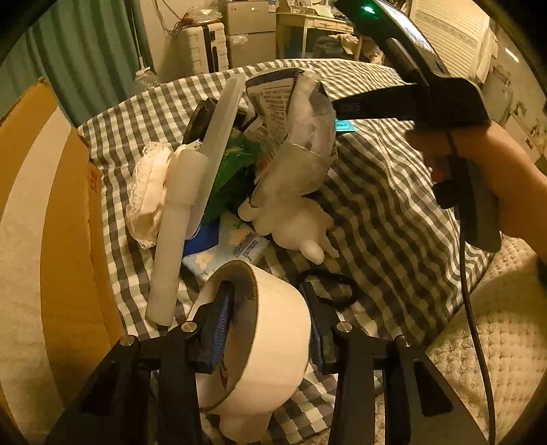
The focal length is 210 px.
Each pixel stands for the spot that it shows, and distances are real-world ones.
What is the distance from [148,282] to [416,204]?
244 millimetres

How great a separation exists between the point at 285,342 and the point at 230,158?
0.358 feet

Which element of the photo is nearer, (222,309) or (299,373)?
(299,373)

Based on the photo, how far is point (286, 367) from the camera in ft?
0.224

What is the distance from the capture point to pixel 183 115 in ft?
0.678

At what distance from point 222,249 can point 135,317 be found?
8.2 centimetres

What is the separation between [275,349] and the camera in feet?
0.228

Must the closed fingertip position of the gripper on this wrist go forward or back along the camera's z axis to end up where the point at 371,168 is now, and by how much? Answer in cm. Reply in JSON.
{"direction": "forward", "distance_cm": 4.3}

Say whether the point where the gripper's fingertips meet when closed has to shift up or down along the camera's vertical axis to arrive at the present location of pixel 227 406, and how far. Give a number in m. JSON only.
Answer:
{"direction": "down", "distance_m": 0.030}

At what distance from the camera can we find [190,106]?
213 mm

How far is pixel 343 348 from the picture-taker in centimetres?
6.6

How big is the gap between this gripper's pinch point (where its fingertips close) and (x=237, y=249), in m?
0.031

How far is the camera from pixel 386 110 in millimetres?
91

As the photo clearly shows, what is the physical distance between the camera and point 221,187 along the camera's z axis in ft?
0.430

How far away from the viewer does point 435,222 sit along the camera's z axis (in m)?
0.157

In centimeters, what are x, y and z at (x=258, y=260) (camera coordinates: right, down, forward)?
(-0.4, 1.7, 13.7)

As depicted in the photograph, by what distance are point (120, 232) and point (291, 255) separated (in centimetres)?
14.1

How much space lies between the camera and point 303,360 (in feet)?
0.237

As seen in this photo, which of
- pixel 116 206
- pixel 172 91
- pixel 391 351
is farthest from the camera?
pixel 172 91

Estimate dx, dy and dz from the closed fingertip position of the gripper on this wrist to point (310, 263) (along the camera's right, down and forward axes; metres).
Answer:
(0.031, -0.015, 0.011)

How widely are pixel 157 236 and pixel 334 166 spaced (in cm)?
15.8

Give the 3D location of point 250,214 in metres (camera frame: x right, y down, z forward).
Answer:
(-0.009, -0.012, 0.124)

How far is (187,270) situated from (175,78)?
6.178ft

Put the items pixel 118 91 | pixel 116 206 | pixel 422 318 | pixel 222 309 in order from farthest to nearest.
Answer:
pixel 118 91 → pixel 116 206 → pixel 422 318 → pixel 222 309

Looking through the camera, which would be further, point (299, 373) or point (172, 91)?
point (172, 91)

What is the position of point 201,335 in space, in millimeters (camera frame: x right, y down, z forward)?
(-26, 40, 75)
